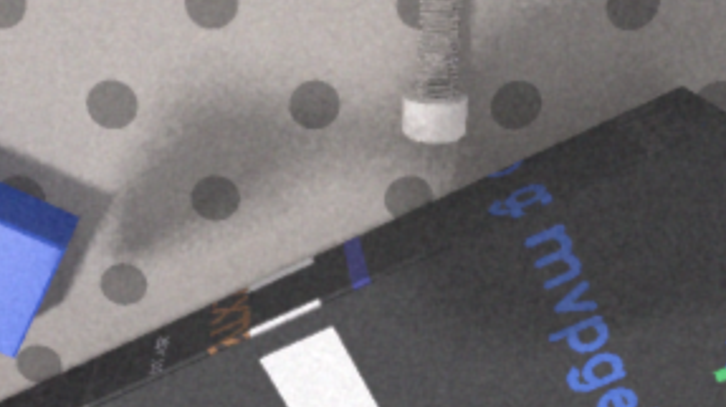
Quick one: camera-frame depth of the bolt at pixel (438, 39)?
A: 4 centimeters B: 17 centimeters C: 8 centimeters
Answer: B
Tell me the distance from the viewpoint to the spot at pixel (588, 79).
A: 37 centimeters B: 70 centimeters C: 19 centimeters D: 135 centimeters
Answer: C
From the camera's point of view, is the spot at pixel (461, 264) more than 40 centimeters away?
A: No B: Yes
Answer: A
